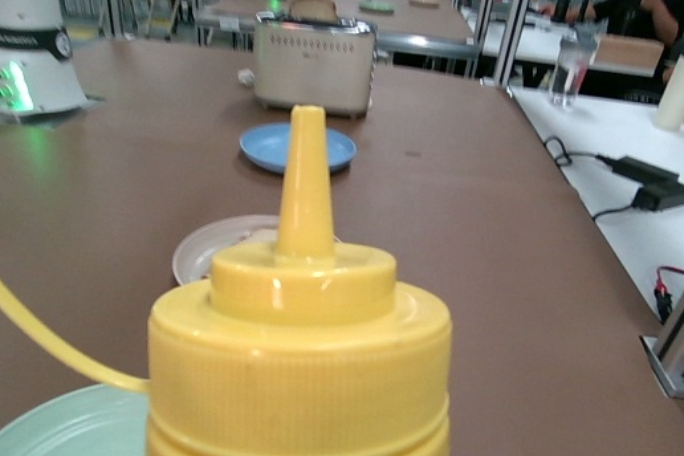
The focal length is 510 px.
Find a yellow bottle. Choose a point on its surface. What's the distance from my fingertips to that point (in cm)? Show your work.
Where the fingertips would meet: pixel (315, 439), depth ≈ 16.4 cm
Yellow bottle: pixel (296, 424), depth ≈ 8.0 cm
Ahead = object depth - fingertip depth = 8.0 - 16.4 = -8.4 cm
Right of the fingertips ≈ 0.3 cm
Down from the fingertips ≈ -3.3 cm
Straight-line distance = sqrt(ahead^2 + right^2 + down^2) = sqrt((-8.4)^2 + 0.3^2 + (-3.3)^2) = 9.0 cm
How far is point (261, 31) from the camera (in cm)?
101.6
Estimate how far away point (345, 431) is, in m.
0.082
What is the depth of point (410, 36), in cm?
210.6
